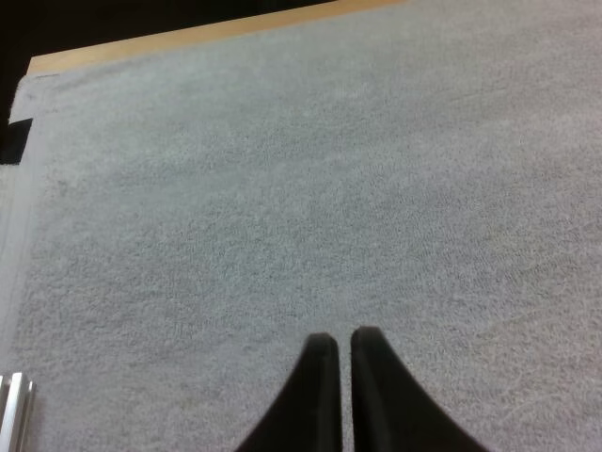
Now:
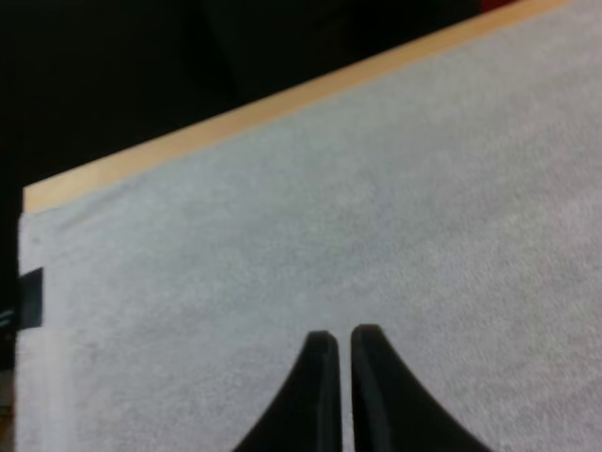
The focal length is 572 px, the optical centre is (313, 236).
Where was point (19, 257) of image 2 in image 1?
[12, 108]
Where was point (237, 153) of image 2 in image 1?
[244, 48]
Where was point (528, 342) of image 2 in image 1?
[499, 220]
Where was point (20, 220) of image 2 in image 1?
[21, 81]
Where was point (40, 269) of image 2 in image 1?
[30, 120]
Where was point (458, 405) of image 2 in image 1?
[419, 263]
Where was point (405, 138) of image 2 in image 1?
[412, 52]
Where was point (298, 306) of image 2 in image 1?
[277, 172]
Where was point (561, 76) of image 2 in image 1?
[574, 19]
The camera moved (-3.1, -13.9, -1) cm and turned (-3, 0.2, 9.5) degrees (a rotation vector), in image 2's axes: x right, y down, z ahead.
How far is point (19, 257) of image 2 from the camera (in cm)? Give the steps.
Match in image 1: (12, 108)
Lens distortion: small
Corrected for the turn = (12, 108) rotated by (3, -0.2, -9.5) degrees = (-14, 129)
Parallax in y = 129 - 257 = -128 px
Pixels from centre = 129 - 236 = -107 px
Depth = (focal length × move down - pixels from centre × move ahead) / parallax = (572 × (-13.9) - (-107) × (-1)) / (-128) = (-7950.8 - 107) / (-128) = -8057.8 / (-128) = 63.0 cm
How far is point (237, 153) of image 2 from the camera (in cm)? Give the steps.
Match in image 1: (244, 48)
Lens distortion: small
Corrected for the turn = (244, 48) rotated by (3, -0.2, -9.5) degrees = (208, 29)
Parallax in y = 29 - 153 = -124 px
Pixels from centre = 29 - 236 = -207 px
Depth = (focal length × move down - pixels from centre × move ahead) / parallax = (572 × (-13.9) - (-207) × (-1)) / (-124) = (-7950.8 - 207) / (-124) = -8157.8 / (-124) = 65.8 cm
